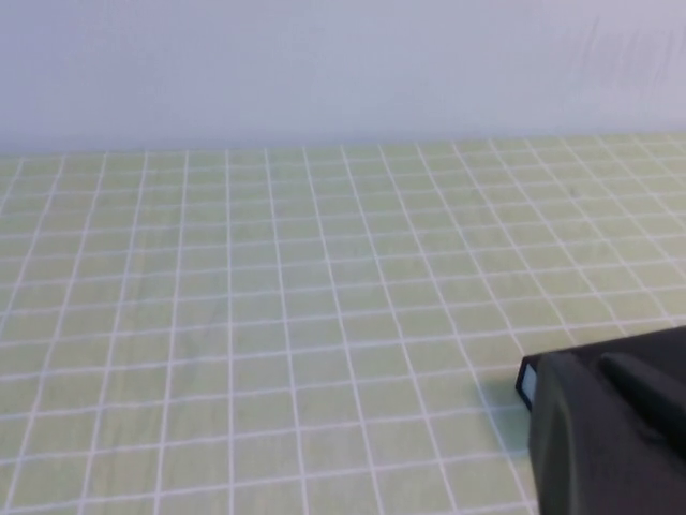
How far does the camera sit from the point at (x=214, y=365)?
Around 0.534 m.

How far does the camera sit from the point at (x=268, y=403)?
Around 0.503 m.

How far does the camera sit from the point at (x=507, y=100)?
Around 0.835 m.

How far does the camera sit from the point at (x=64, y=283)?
Around 0.617 m.

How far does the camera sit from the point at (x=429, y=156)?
Around 0.832 m.

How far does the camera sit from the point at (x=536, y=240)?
Around 0.685 m.

